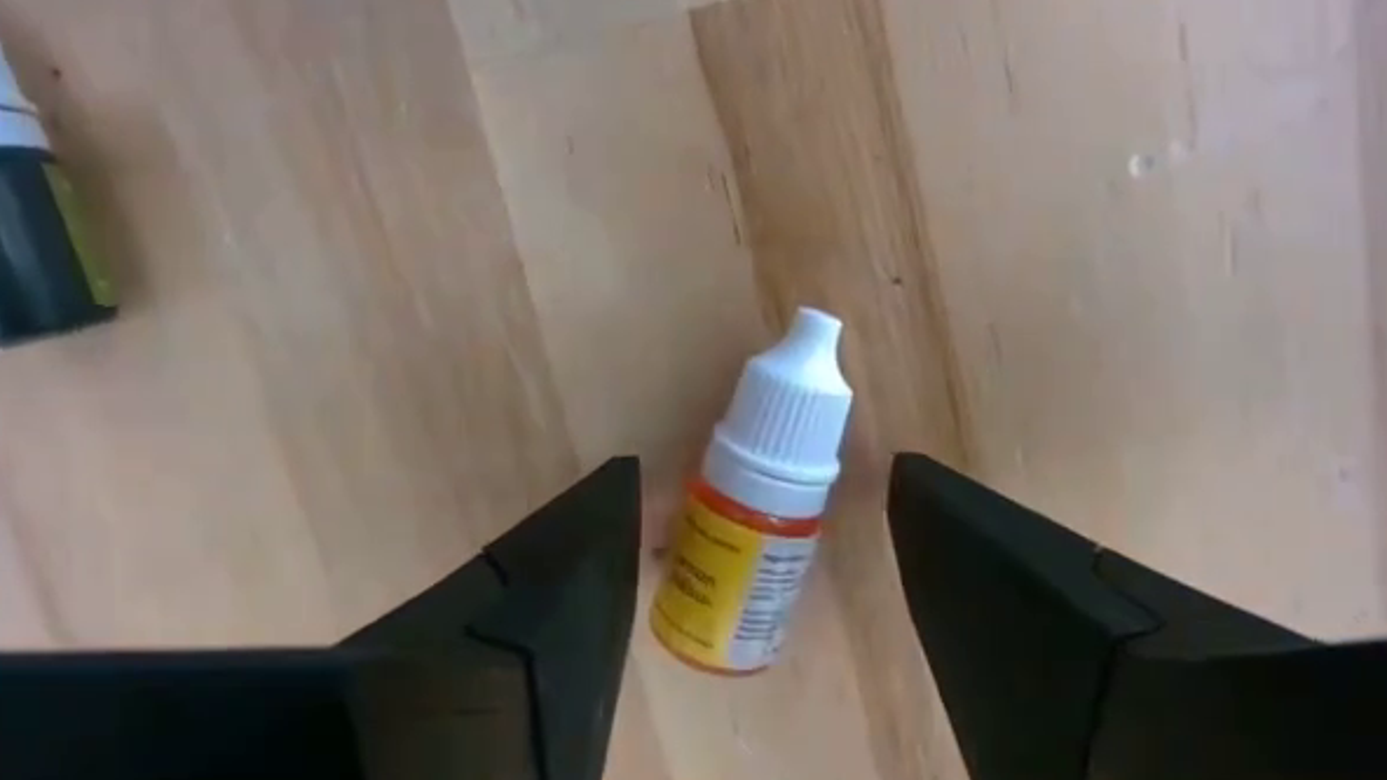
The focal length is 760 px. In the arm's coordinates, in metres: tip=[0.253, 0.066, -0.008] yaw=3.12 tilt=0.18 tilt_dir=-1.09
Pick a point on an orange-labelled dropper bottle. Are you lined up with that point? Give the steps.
Orange-labelled dropper bottle: pixel (757, 504)
Going straight down, the gripper lands at: (783, 494)
Offset right in the image ≈ -0.003 m
Offset up in the image ≈ 0.003 m
Image right, in the arm's axes = (cos(yaw), sin(yaw)) = (cos(3.12), sin(3.12)) = (-1.000, 0.022)
Image up, in the arm's axes = (-sin(yaw), cos(yaw)) = (-0.022, -1.000)
Move = offset right * image right + offset up * image up = -0.003 * (-1.000, 0.022) + 0.003 * (-0.022, -1.000) = (0.003, -0.003) m
Target = tip + move = (0.253, 0.066) + (0.003, -0.003) = (0.256, 0.063) m
Distance to move = sqrt(0.003^2 + (-0.003)^2) = 0.004 m
Lined up (within 0.02 m)? 0.004 < 0.02, so yes
